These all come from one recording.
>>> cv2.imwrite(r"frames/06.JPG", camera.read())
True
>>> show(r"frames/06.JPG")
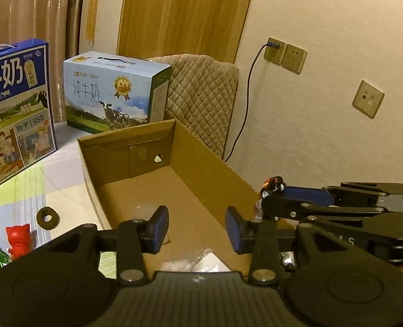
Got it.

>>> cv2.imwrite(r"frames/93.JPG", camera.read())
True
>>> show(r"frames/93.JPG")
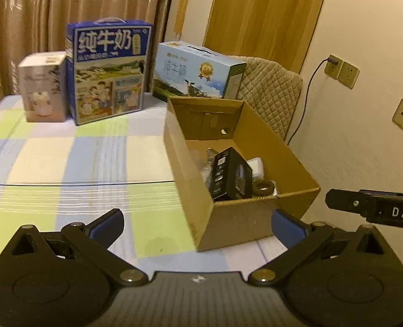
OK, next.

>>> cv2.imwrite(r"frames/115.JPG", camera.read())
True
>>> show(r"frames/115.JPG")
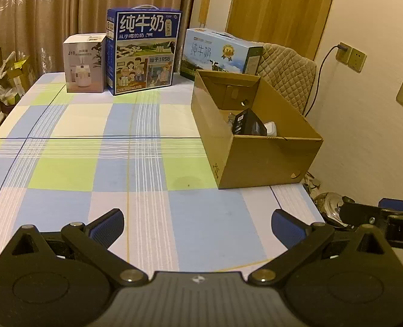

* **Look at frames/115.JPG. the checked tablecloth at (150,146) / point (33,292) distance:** 0.48 meters
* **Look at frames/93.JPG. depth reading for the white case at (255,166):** 0.49 meters
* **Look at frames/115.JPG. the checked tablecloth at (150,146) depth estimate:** 0.51 meters
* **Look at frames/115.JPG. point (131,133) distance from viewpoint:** 0.54 meters
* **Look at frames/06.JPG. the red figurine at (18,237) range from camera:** 0.26 meters
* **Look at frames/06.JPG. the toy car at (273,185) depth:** 0.21 meters
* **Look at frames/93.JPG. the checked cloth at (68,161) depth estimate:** 0.45 meters
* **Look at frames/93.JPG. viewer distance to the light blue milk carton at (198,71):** 0.64 meters
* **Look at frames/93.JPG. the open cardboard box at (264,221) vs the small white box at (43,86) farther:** the small white box
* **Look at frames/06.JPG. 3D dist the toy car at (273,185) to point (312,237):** 0.13 meters
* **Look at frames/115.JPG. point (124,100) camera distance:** 0.65 meters
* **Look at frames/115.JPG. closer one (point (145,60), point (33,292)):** point (33,292)
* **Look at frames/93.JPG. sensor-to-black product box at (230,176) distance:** 0.39 meters
